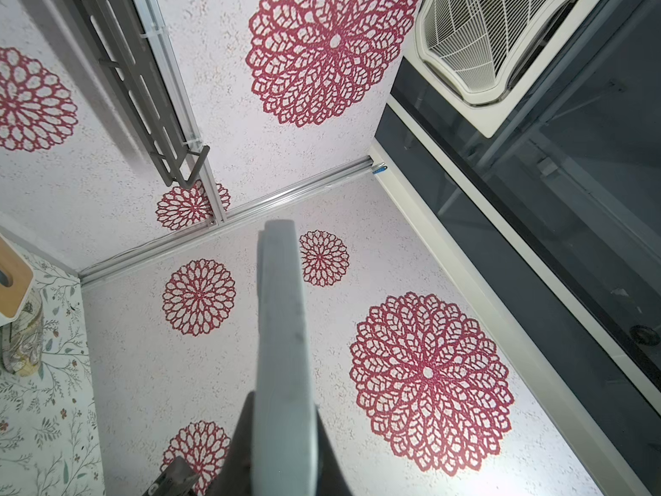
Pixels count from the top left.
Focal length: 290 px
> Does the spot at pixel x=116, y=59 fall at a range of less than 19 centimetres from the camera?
no
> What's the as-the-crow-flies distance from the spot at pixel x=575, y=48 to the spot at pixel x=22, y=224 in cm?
I get 208.6 centimetres.
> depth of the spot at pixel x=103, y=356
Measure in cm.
About 65.3 centimetres.
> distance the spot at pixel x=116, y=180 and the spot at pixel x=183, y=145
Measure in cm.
My estimate is 18.3 centimetres.
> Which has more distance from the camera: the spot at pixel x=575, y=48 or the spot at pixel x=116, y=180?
That would be the spot at pixel x=575, y=48.
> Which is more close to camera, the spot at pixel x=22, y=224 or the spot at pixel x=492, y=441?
Closer: the spot at pixel x=22, y=224
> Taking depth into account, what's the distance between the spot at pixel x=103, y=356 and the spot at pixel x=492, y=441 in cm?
~95.8 centimetres
